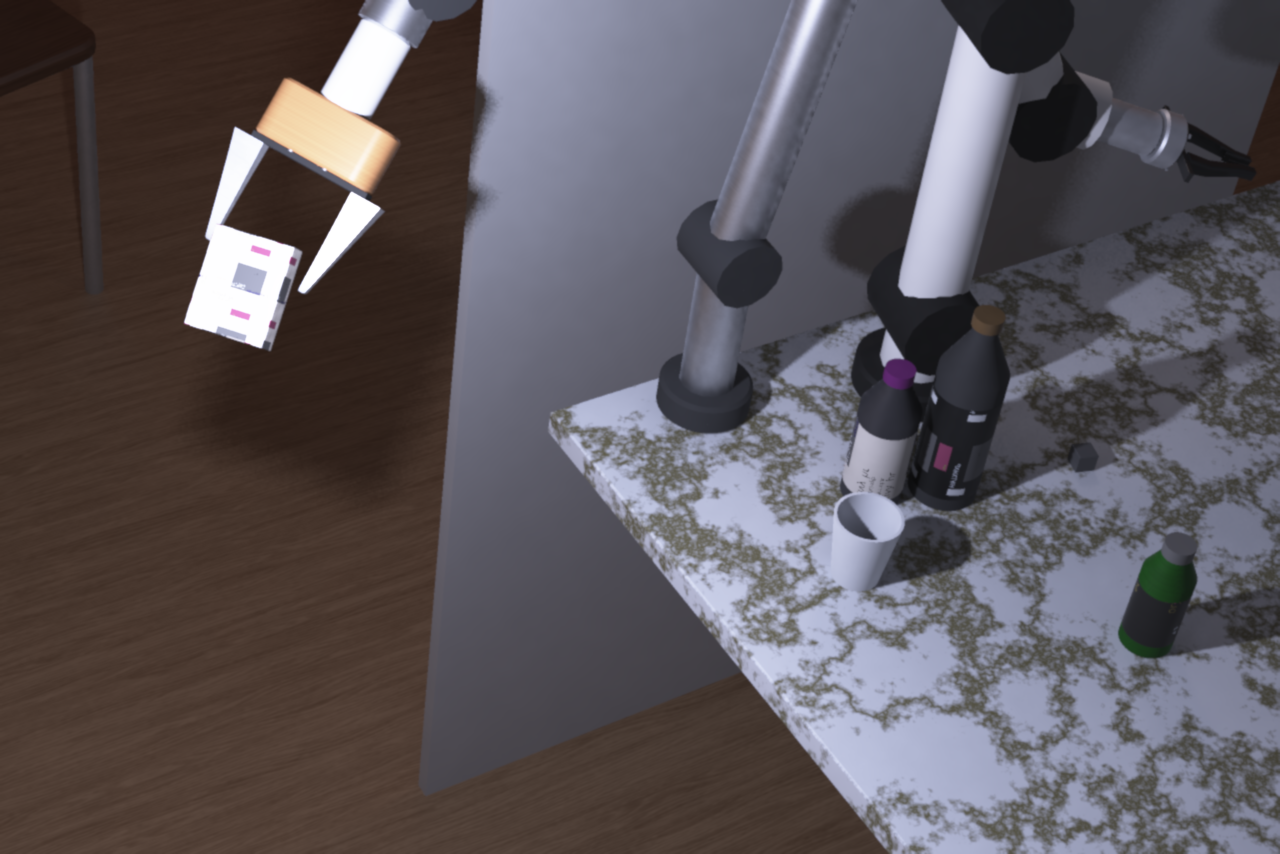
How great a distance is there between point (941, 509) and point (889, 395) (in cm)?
15.7

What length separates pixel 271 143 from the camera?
197.7 cm

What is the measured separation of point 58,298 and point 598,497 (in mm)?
1225

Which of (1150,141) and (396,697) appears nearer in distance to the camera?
(1150,141)

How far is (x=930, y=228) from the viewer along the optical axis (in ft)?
7.494

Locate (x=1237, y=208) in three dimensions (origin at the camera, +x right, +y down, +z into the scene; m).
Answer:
(0.708, -0.259, 2.770)

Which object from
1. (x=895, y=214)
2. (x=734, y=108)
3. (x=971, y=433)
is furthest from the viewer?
(x=895, y=214)

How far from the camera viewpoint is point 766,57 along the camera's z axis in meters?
2.441

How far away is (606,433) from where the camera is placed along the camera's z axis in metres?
2.345

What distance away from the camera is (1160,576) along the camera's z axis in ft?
7.024

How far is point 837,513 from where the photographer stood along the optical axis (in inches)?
86.42

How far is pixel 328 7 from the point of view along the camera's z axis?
14.112ft

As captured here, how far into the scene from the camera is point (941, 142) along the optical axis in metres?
2.225

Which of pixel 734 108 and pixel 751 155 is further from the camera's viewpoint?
pixel 734 108

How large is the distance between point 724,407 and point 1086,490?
14.86 inches

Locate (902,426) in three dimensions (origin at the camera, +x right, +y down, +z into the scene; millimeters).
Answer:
(251, 0, 2233)

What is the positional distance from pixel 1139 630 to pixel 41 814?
1423 mm
